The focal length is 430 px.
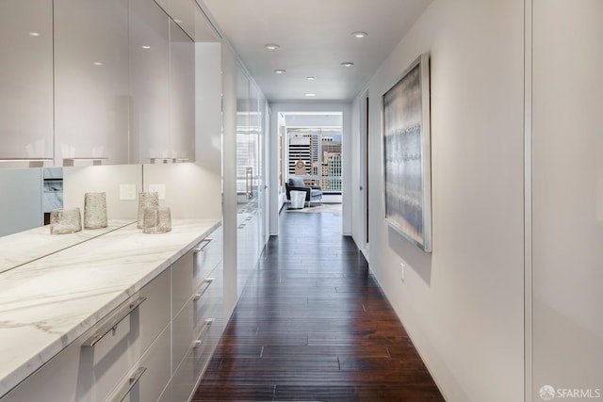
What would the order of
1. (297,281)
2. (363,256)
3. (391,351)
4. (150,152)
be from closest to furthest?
(150,152), (391,351), (297,281), (363,256)

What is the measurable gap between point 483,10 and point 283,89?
437 centimetres

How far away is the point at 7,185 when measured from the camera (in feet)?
5.47

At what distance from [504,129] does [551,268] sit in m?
0.59

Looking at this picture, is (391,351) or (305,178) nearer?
(391,351)

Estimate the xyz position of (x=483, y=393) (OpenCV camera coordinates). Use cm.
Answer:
(80, 85, 188)

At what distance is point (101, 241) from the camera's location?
2283 millimetres

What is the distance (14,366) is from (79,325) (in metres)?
0.24

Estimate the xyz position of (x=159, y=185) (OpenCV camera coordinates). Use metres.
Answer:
(-1.02, -0.11, 3.06)

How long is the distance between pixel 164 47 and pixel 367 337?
244 cm

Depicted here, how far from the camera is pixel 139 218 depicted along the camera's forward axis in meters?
2.71

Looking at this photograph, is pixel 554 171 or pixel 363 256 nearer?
pixel 554 171

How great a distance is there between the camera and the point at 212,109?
3.17m

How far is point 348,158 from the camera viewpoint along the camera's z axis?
7465 mm

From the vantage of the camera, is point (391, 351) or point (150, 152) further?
point (391, 351)

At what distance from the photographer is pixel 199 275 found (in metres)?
2.44

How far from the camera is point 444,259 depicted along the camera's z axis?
2447 millimetres

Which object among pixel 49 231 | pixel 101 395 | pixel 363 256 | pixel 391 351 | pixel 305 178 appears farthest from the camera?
pixel 305 178

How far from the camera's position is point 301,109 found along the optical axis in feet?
24.3

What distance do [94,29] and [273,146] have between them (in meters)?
6.04

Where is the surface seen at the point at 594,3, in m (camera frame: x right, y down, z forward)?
(0.78, -0.53, 1.15)

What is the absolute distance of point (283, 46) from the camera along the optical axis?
370 centimetres

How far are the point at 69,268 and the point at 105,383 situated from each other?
1.97 feet
